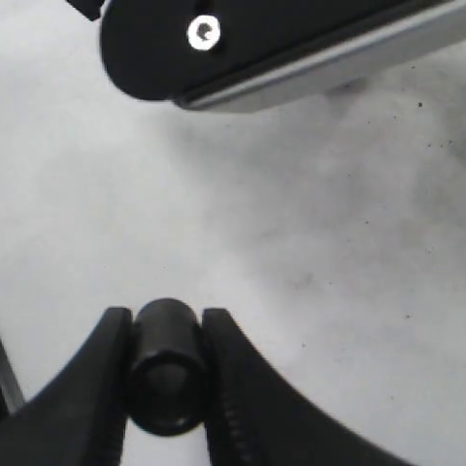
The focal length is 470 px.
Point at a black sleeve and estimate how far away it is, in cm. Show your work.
Location: (165, 365)
Opposite edges: (127, 371), (207, 363)
Apparent span = sqrt((207 - 127)^2 + (371 - 363)^2) = 80 px
Actual span ≈ 1.6 cm
Distance from the camera = focal length * actual span / apparent span = 470 * 1.6 / 80 = 9.4 cm
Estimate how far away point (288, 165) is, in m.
0.208
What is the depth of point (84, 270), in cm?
21.3
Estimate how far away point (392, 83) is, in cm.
21.0
